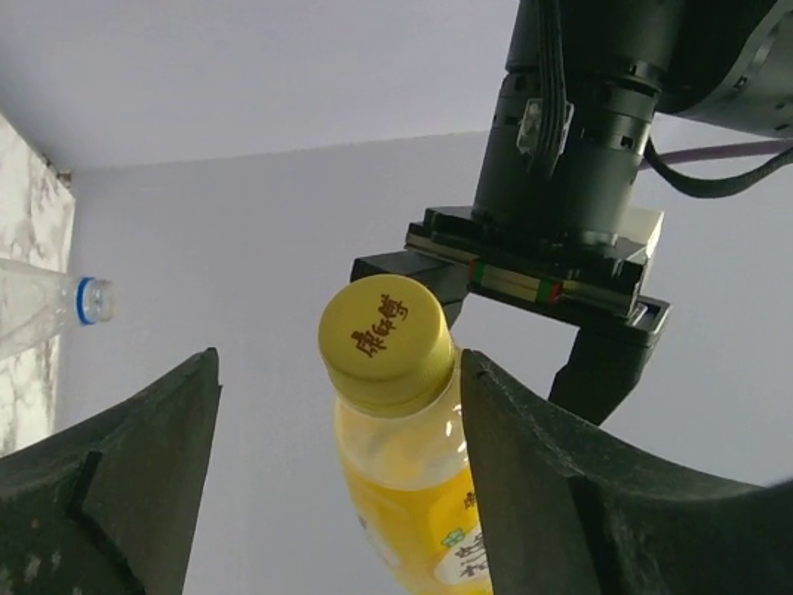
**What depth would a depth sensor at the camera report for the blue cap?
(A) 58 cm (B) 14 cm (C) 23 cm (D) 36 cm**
(D) 36 cm

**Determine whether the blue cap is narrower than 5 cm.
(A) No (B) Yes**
(B) Yes

